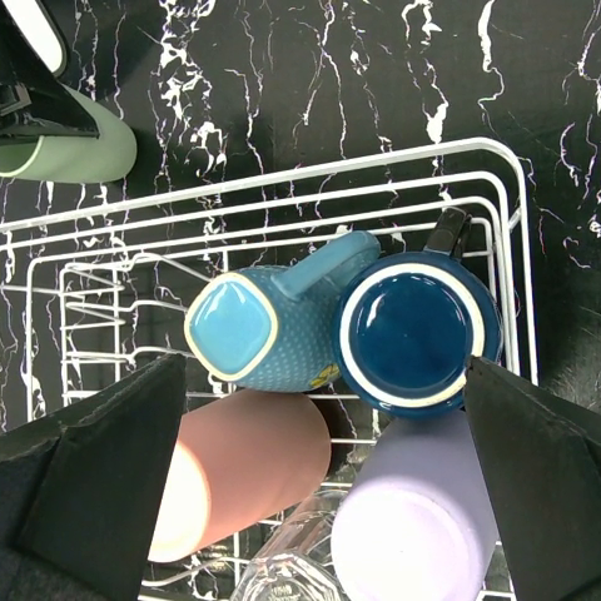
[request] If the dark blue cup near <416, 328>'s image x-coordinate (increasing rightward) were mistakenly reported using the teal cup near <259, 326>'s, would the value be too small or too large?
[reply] too small
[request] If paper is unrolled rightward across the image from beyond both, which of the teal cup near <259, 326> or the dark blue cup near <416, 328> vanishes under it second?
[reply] the dark blue cup
